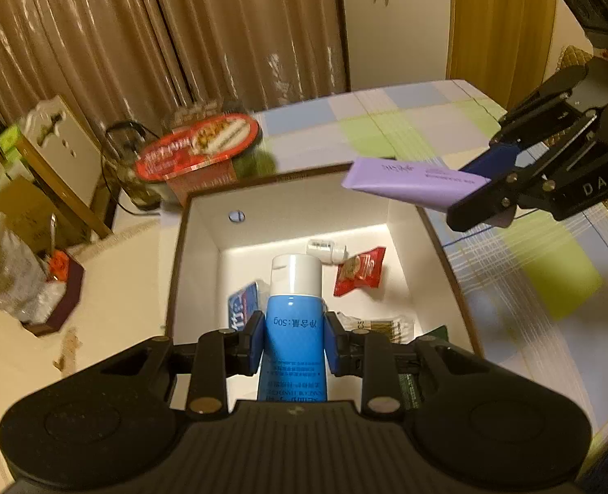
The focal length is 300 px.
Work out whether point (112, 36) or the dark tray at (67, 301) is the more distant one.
point (112, 36)
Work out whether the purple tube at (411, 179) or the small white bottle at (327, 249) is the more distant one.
small white bottle
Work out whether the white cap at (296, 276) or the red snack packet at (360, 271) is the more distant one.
red snack packet
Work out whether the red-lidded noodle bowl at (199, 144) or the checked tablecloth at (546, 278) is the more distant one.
red-lidded noodle bowl
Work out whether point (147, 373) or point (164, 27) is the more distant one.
point (164, 27)
